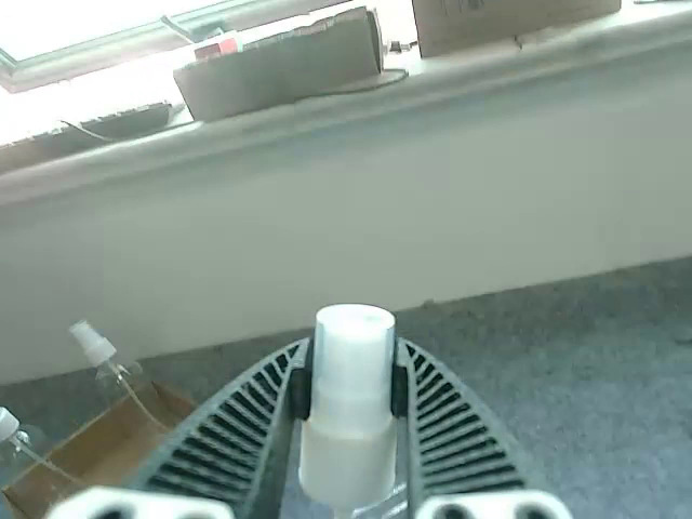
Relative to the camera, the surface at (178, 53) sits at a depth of 81.7 cm.
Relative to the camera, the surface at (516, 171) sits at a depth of 48.7 cm.
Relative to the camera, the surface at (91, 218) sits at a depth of 52.6 cm.
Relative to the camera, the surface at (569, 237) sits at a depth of 52.2 cm.
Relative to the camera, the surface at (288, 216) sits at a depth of 51.9 cm.
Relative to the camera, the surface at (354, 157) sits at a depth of 48.4 cm.
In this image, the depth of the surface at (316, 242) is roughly 53.3 cm.
